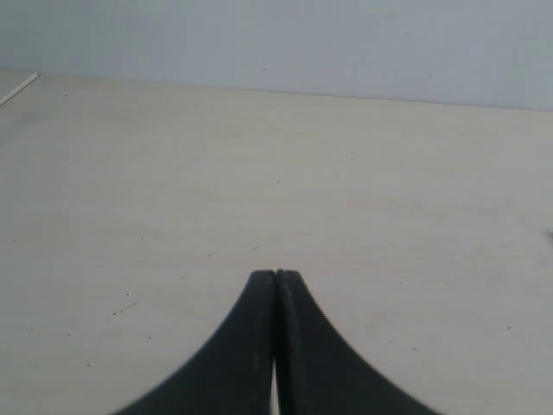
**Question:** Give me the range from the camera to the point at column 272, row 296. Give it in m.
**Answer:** about 0.099 meters

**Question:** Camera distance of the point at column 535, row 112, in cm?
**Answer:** about 65.2 centimeters

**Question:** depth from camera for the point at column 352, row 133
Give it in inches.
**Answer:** about 22.4 inches

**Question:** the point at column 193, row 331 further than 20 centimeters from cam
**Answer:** yes

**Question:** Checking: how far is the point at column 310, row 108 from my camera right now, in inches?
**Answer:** about 24.8 inches

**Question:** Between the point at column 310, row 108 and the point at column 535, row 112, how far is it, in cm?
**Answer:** about 34.3 centimeters

